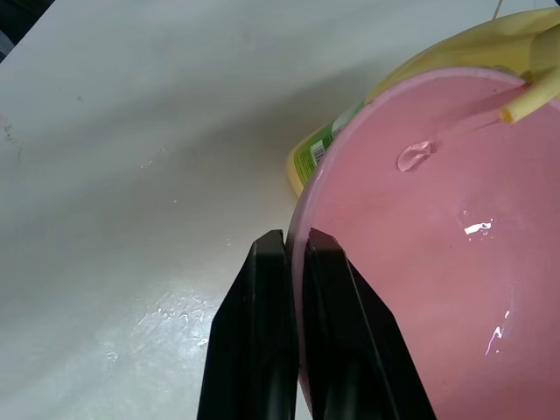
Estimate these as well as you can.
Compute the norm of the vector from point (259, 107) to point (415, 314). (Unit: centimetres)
Approximately 21 centimetres
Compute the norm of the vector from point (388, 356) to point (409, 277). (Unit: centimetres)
Approximately 9 centimetres
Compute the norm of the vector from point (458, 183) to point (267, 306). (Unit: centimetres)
Approximately 11 centimetres
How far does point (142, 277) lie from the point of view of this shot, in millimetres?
Approximately 248 millimetres
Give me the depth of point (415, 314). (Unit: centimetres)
Approximately 14 centimetres
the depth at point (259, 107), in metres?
Approximately 0.29 metres
